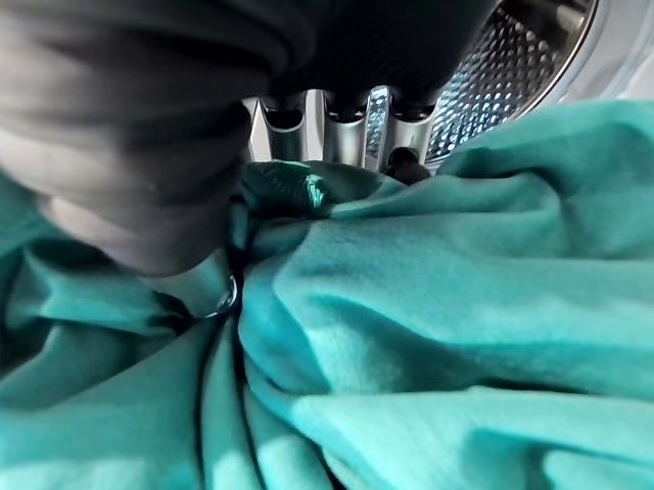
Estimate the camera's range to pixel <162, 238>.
Approx. 0.073 metres.

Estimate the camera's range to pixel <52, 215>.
Approx. 0.075 metres.

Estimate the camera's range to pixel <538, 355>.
Approx. 0.070 metres.

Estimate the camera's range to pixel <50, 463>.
Approx. 0.069 metres.

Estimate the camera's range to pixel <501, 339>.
Approx. 0.071 metres.

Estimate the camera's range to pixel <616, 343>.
Approx. 0.066 metres.

